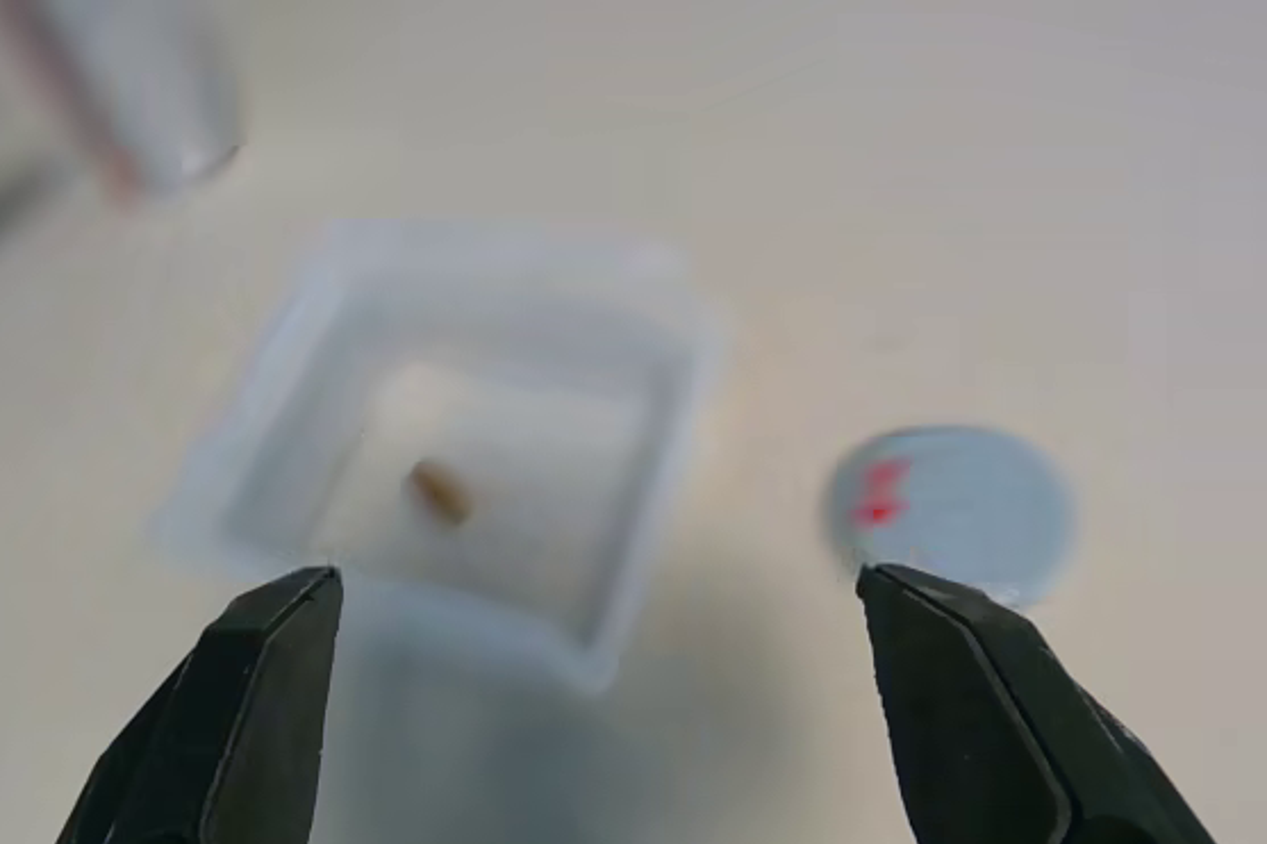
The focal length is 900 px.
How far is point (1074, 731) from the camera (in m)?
0.079
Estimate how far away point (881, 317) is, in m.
0.199
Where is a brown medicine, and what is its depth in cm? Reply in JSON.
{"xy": [442, 490], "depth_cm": 19.5}
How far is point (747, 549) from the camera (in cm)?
17.5
